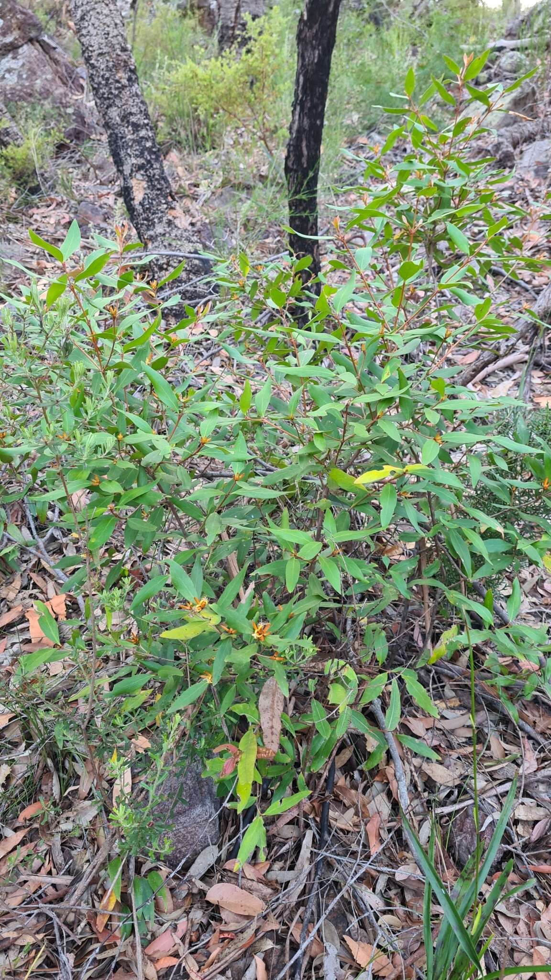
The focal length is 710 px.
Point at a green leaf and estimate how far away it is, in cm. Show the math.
Location: (443, 897)
Endpoints: (402, 813), (480, 972)
Size in pixels = √((480 − 402)² + (972 − 813)²) = 177 px
True size ≈ 20.6 cm
Distance from the camera = focal length × true size / size in pixels = 710 × 20.6 / 177 = 82.6 cm
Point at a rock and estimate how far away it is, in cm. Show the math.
Location: (188, 813)
Endpoints: (185, 867), (191, 761)
Size in pixels = √((191 − 185)² + (867 − 761)²) = 106 px
True size ≈ 15.9 cm
Distance from the camera = focal length × true size / size in pixels = 710 × 15.9 / 106 = 106.5 cm
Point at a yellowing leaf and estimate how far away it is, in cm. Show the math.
Location: (246, 767)
Endpoints: (239, 812), (250, 728)
Size in pixels = √((250 − 239)² + (812 − 728)²) = 85 px
True size ≈ 10.1 cm
Distance from the camera = focal length × true size / size in pixels = 710 × 10.1 / 85 = 84.4 cm
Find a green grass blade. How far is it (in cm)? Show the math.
Location: (469, 887)
Endpoints: (436, 975), (515, 777)
Size in pixels = √((515 − 436)² + (975 − 777)²) = 213 px
True size ≈ 27.1 cm
Distance from the camera = focal length × true size / size in pixels = 710 × 27.1 / 213 = 90.3 cm
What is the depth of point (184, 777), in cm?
105.3
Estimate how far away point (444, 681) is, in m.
1.264
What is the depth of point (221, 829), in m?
1.088
